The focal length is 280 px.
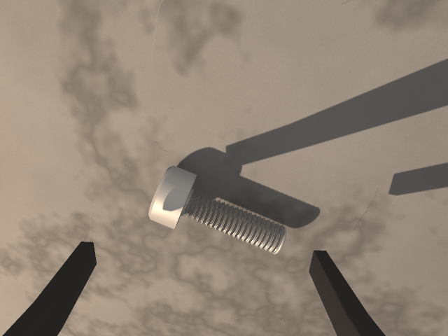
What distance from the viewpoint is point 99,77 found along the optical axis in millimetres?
140

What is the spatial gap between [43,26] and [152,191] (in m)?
0.100

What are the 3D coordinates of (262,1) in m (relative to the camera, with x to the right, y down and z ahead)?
(0.016, -0.069, 0.118)

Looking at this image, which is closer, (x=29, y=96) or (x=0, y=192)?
(x=29, y=96)

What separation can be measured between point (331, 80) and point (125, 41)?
0.317 feet

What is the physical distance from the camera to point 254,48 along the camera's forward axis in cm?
12.6

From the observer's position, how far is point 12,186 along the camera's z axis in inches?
6.97

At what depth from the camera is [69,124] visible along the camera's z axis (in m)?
0.153

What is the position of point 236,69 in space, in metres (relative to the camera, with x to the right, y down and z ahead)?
(0.006, -0.045, 0.131)

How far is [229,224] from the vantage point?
14.1 cm

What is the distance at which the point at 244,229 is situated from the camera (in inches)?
5.56

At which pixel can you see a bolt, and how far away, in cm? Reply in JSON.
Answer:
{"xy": [211, 211], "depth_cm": 14.3}

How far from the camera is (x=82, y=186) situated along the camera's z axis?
170 millimetres

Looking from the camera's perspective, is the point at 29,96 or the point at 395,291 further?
the point at 395,291

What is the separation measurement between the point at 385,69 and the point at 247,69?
5.8 centimetres

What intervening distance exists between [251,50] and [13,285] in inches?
10.04

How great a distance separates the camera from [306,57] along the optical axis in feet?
0.412
